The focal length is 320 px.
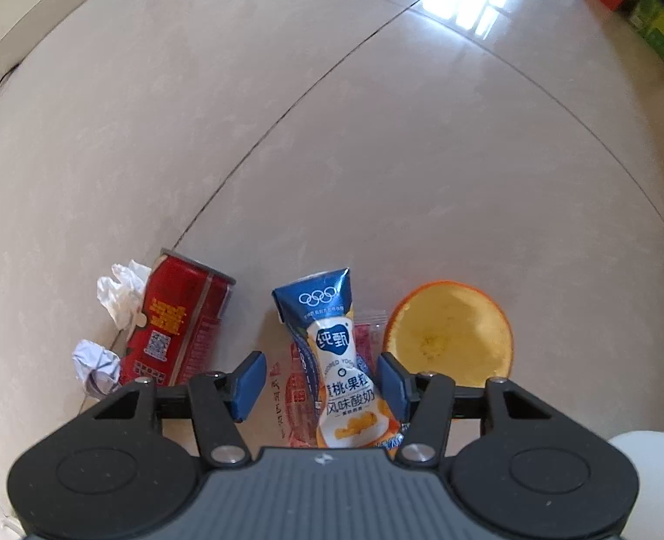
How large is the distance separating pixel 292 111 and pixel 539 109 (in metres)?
0.244

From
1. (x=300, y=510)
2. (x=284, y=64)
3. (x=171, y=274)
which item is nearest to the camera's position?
(x=300, y=510)

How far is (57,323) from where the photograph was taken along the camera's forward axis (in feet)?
0.689

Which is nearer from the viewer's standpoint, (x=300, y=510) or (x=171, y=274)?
(x=300, y=510)

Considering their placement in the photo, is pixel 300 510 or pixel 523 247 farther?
pixel 523 247

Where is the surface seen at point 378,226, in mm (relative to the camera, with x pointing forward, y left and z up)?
(217, -32, 30)

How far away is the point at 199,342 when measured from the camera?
18.7 cm

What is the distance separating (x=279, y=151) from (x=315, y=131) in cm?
3.1

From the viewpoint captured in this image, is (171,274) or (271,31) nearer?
(171,274)

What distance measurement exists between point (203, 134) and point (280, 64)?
97 mm

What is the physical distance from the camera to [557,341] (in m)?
0.205

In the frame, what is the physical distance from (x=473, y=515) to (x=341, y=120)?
245 mm

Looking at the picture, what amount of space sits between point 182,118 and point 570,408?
0.414 metres

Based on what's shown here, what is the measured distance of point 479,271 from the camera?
0.212 metres

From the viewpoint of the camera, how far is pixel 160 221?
0.218 m

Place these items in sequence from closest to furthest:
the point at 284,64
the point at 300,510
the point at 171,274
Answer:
1. the point at 300,510
2. the point at 171,274
3. the point at 284,64

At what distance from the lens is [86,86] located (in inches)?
9.94

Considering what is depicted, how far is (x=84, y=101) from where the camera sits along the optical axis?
24.3 centimetres

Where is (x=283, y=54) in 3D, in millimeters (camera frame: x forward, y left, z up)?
(249, 44, 202)

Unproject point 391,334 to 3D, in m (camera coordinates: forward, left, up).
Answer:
(0.181, -0.034, -0.037)

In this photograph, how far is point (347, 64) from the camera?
0.235m

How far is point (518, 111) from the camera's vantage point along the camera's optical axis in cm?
23.9

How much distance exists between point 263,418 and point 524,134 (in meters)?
0.322
